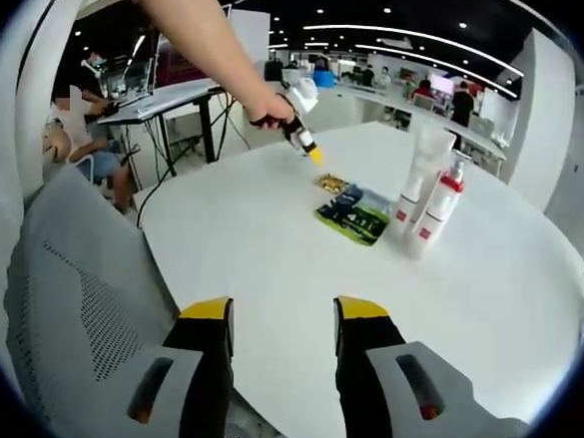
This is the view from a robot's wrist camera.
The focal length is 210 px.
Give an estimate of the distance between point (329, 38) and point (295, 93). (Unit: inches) 229.3
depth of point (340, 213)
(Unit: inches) 14.0
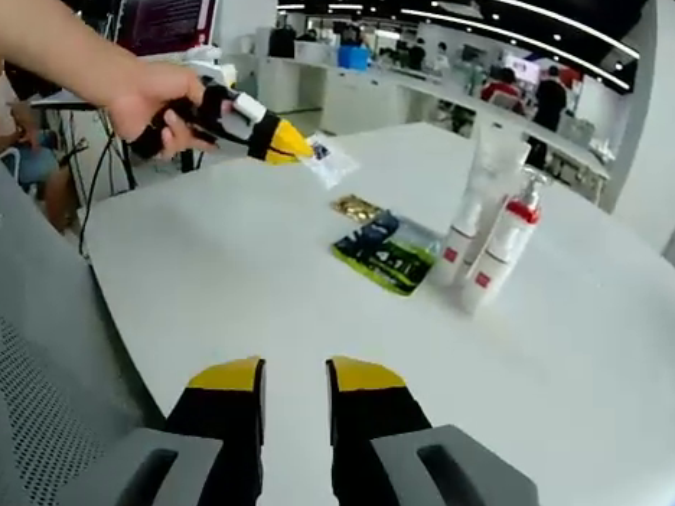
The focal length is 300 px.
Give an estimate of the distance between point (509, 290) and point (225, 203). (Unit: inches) 16.4
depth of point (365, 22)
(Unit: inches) 176.5
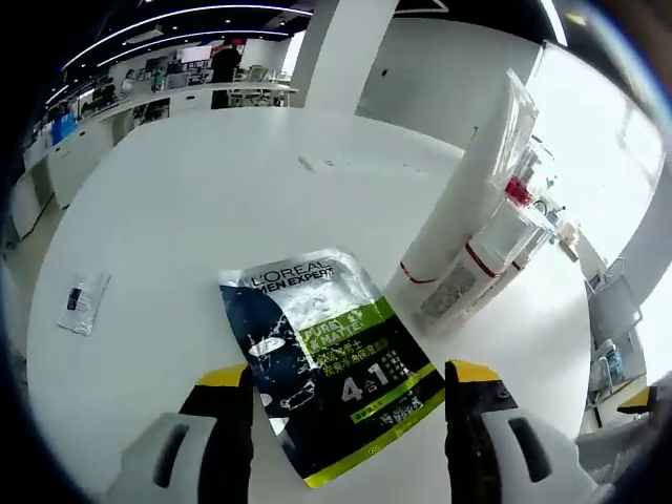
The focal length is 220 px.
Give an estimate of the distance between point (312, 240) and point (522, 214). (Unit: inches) 6.7
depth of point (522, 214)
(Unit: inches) 3.5
